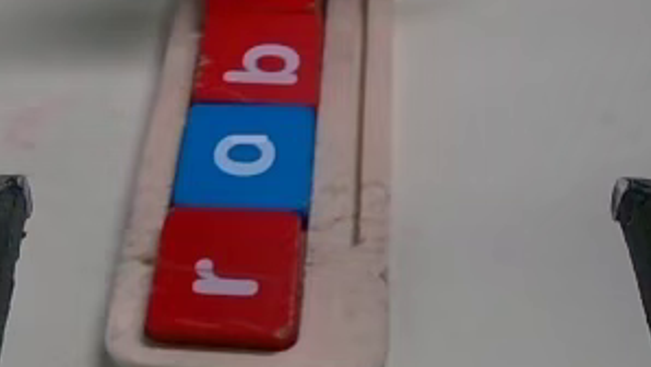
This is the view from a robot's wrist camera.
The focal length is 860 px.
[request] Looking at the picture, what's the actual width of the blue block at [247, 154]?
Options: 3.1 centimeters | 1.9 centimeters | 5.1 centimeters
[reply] 3.1 centimeters
